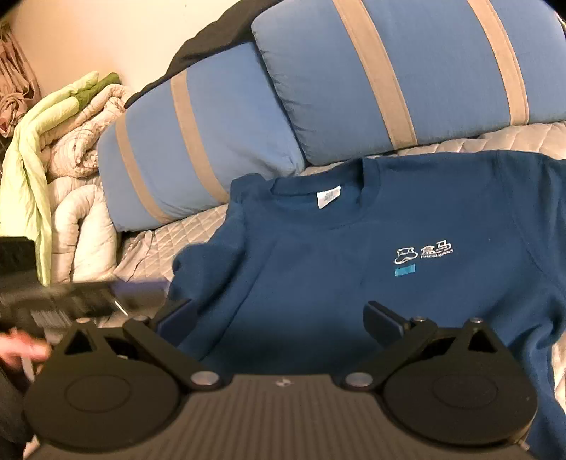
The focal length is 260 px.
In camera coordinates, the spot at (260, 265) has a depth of 13.2 inches.
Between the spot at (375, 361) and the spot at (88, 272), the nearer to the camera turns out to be the spot at (375, 361).
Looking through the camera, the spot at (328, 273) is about 11.3 inches away.
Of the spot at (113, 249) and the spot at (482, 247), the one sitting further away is the spot at (113, 249).
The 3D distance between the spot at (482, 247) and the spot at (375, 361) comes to 8.4 inches.
